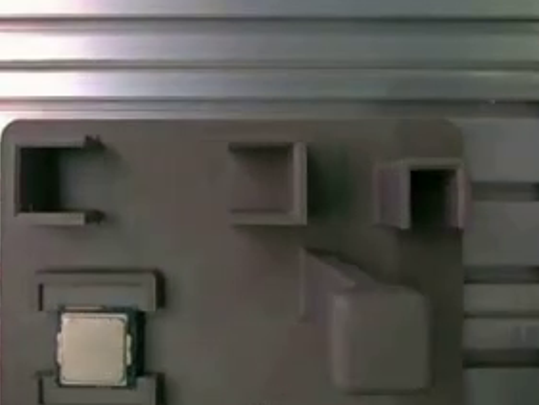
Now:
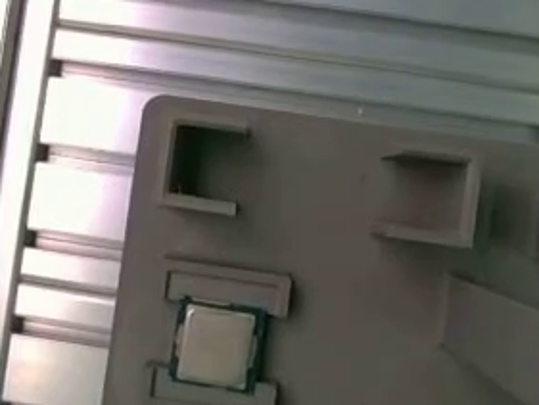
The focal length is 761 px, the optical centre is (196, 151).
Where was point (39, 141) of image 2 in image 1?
out of view
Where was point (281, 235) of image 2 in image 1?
[144, 235]
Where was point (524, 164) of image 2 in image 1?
[362, 137]
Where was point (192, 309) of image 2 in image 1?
[67, 318]
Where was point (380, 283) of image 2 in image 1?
[243, 267]
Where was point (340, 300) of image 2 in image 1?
[208, 289]
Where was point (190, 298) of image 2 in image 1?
[64, 307]
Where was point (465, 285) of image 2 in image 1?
[313, 258]
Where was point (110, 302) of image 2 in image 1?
out of view
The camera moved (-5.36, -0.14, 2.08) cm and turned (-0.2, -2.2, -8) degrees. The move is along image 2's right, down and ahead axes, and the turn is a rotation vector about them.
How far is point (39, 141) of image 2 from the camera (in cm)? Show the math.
Same point in image 1: out of view, so can't triangulate
Depth by eye ≈ 35.4 cm
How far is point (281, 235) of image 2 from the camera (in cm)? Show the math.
Same point in image 1: (144, 235)
Lens distortion: small
With the camera's turn undone = (144, 235) rotated by (0.2, 2.2, 8) degrees = (162, 226)
Disparity in x = 162 − 281 = -119 px
Pixels from centre = 162 − 196 = -34 px
Depth = (focal length × move right − pixels from centre × move ahead) / disparity = (761 × (-5.36) − (-34) × 2.08) / (-119) = (-4078.96 − (-70.72)) / (-119) = -4008.24 / (-119) = 33.7 cm
